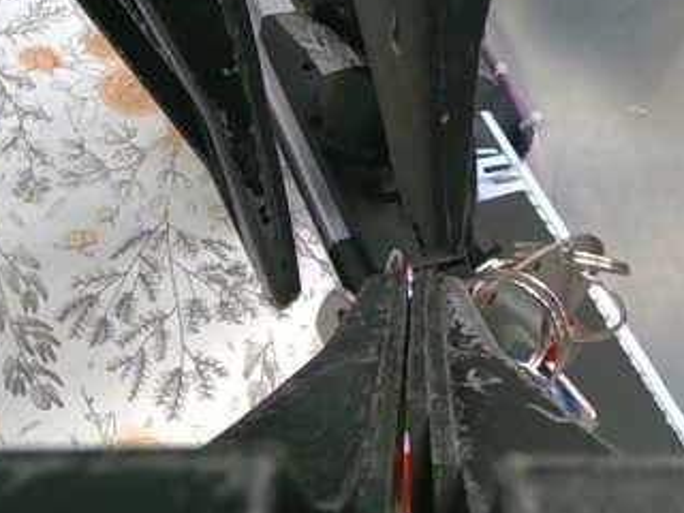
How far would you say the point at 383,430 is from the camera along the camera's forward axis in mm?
85

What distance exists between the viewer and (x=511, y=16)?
0.61 meters

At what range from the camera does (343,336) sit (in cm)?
11.3

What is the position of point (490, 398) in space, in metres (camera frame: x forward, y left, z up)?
(0.092, -0.015, -0.014)

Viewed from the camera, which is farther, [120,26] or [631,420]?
[631,420]

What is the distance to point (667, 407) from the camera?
443mm

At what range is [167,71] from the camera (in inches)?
6.47

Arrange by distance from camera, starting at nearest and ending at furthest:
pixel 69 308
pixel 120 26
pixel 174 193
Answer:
pixel 120 26 → pixel 69 308 → pixel 174 193

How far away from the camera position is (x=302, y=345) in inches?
17.25

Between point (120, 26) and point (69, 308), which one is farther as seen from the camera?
point (69, 308)

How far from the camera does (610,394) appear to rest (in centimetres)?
44.2

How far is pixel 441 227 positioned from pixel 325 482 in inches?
3.59

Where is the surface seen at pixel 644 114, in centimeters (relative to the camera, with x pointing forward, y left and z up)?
(57.5, -19.7, 9.2)

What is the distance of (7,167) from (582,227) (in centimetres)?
30.4

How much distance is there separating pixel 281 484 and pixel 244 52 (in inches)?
3.89

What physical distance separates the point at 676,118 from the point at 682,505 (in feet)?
1.94

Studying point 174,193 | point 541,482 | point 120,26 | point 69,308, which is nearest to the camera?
point 541,482

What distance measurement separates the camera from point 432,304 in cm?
12.5

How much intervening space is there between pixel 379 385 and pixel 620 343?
392 mm

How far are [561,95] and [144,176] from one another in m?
0.27

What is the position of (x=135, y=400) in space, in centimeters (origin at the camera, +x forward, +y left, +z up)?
(40.9, 8.6, -6.1)

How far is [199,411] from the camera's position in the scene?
410 millimetres
